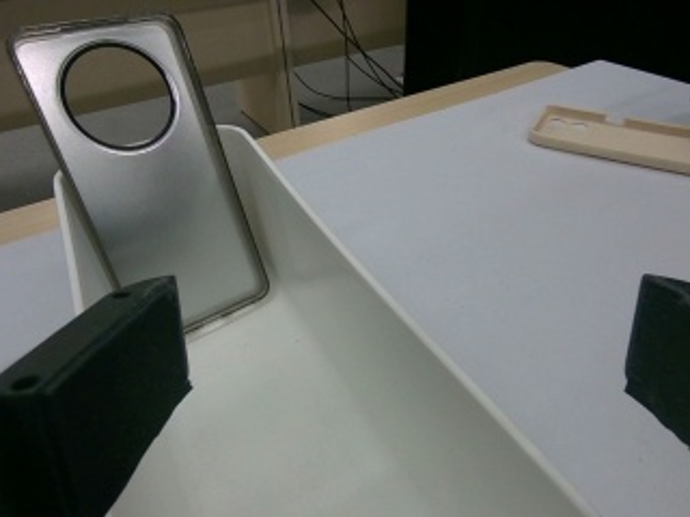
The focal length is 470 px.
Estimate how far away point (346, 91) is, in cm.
223.3
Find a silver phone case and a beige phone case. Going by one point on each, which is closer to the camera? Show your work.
Silver phone case: at (158, 197), depth ≈ 25.0 cm
Beige phone case: at (682, 149), depth ≈ 42.9 cm
Compare the depths: 25.0 < 42.9
Closer: silver phone case
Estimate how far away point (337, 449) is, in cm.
21.5
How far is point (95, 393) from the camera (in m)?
0.065
